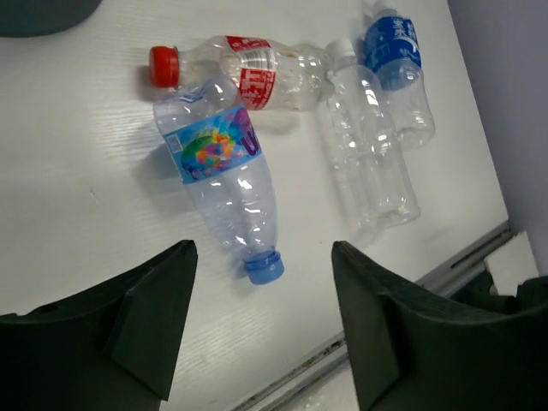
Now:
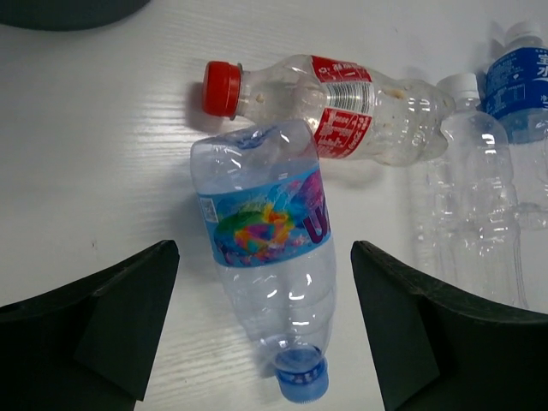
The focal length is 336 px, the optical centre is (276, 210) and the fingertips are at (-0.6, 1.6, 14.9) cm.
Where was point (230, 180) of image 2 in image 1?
[186, 119]
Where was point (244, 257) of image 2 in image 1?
[205, 170]
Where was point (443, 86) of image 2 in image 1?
[328, 49]
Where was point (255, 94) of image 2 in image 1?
[190, 67]
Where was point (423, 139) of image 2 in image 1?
[316, 85]
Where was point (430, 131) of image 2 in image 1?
[319, 79]
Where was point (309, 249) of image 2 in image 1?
[248, 159]
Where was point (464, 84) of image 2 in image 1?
[343, 46]
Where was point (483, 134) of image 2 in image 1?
[362, 80]
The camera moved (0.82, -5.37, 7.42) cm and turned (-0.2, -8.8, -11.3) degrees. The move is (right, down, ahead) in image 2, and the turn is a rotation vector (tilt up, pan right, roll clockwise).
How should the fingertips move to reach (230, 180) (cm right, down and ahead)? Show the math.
Match in image 1: (186, 119)
Lens distortion: small
Without the rotation = (186, 119) rotated by (0.2, 8.8, 11.3) degrees = (258, 109)
Shift in y = 109 − 180 = -71 px
Pixels from centre = 109 − 210 = -101 px
Depth = (focal length × move down − pixels from centre × move ahead) / shift = (336 × (-5.37) − (-101) × 7.42) / (-71) = (-1804.32 − (-749.42)) / (-71) = -1054.9 / (-71) = 14.9 cm
Right of the camera = (x − centre x) × depth / focal length = (230 − 276) × 14.9 / 336 = -2.0 cm
Down from the camera = (y − centre y) × depth / focal length = (180 − 210) × 14.9 / 336 = -1.3 cm
From the fingertips = (right, down, depth) − fingertips = (-2.0, -1.3, 14.9) − (-0.6, 1.6, 14.9) = (-1.4, -2.9, 0.0) cm
Is that point where the fingertips would close? no
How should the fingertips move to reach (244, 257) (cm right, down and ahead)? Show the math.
Match in image 1: (205, 170)
Lens distortion: small
Without the rotation = (205, 170) rotated by (0.2, 8.8, 11.3) degrees = (266, 162)
Shift in y = 162 − 257 = -95 px
Pixels from centre = 162 − 210 = -48 px
Depth = (focal length × move down − pixels from centre × move ahead) / shift = (336 × (-5.37) − (-48) × 7.42) / (-95) = (-1804.32 − (-356.16)) / (-95) = -1448.16 / (-95) = 15.2 cm
Right of the camera = (x − centre x) × depth / focal length = (244 − 276) × 15.2 / 336 = -1.4 cm
Down from the camera = (y − centre y) × depth / focal length = (257 − 210) × 15.2 / 336 = 2.1 cm
From the fingertips = (right, down, depth) − fingertips = (-1.4, 2.1, 15.2) − (-0.6, 1.6, 14.9) = (-0.8, 0.5, 0.3) cm
Is that point where the fingertips would close? yes
